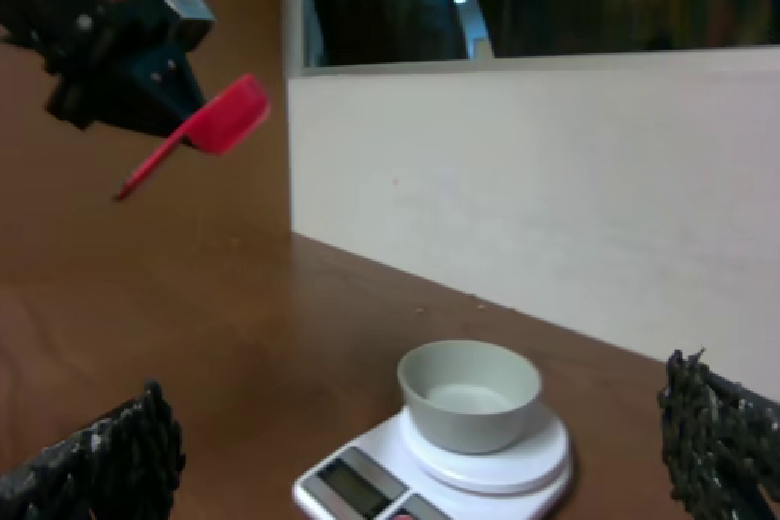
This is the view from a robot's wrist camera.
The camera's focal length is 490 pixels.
Would the gripper have to move left or right to meet the red scoop?
left
For a straight-on approach to the white scale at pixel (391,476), what lateral and vertical repositioning does the gripper need first in cm?
1.3 left and 25.2 down
What depth would a depth sensor at the camera report for the white scale in cm?
38.2
Distance from the jaw tips to the red scoop along the approach axis in cm?
25.9
